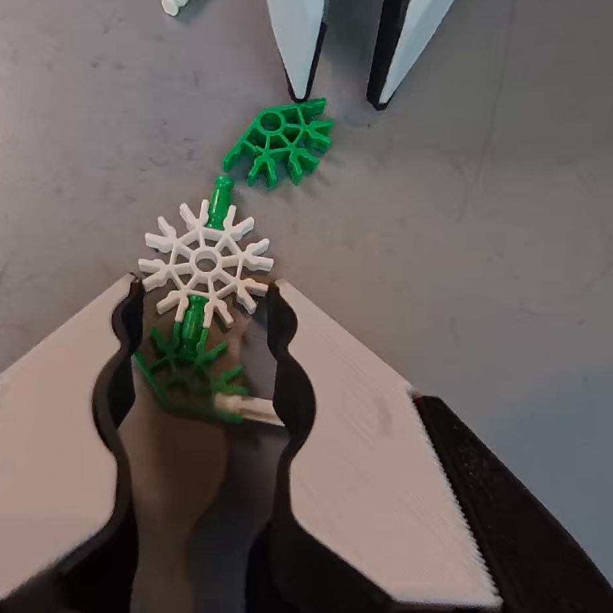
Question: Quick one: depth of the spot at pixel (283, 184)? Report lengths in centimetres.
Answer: around 16.8 centimetres

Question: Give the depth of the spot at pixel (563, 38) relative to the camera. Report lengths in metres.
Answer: around 0.204 metres

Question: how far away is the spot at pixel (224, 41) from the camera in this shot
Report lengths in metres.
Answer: around 0.178 metres

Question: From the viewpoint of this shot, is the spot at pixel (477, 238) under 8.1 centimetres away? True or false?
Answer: false

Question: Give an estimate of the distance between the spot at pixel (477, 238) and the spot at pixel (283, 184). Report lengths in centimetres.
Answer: around 6.1 centimetres

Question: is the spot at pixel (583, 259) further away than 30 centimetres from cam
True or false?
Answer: false

